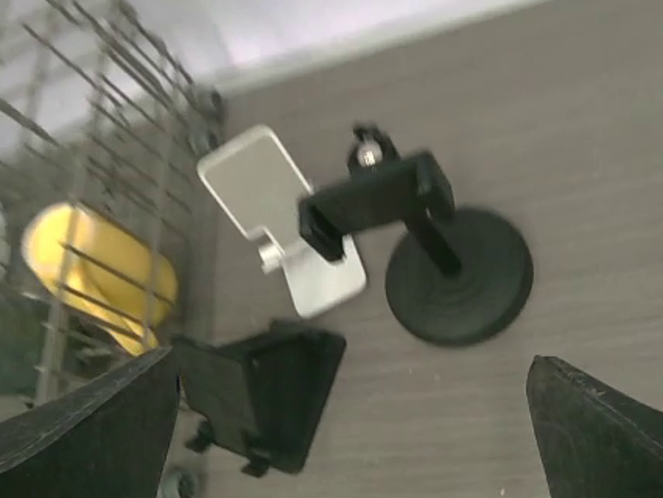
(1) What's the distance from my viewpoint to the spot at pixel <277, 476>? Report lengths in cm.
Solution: about 45.7 centimeters
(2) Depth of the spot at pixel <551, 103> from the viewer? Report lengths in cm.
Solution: about 49.0 centimeters
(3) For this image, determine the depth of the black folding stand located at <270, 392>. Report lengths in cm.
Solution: about 42.1 centimeters
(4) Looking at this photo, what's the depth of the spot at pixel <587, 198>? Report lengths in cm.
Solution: about 44.3 centimeters
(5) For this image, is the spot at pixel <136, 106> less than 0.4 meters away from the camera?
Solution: no
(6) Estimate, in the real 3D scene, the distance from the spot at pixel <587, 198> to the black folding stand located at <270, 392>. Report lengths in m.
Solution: about 0.270 meters
